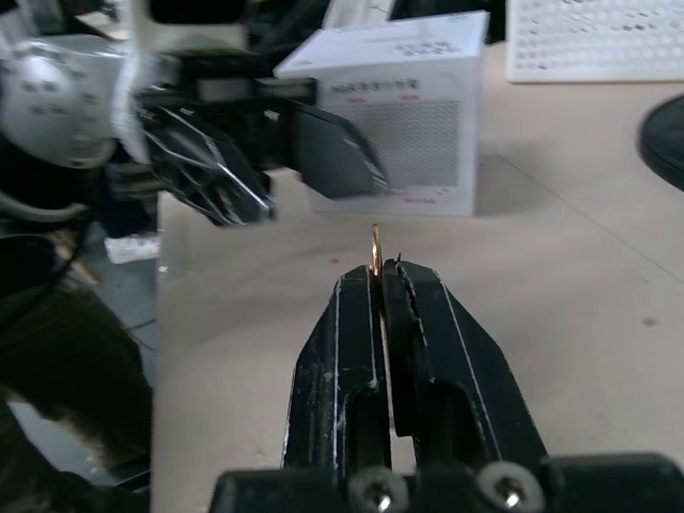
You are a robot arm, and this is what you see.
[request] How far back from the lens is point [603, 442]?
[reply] Around 0.226m.
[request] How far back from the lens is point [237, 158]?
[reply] Around 0.135m.
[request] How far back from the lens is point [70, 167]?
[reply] Around 0.247m.
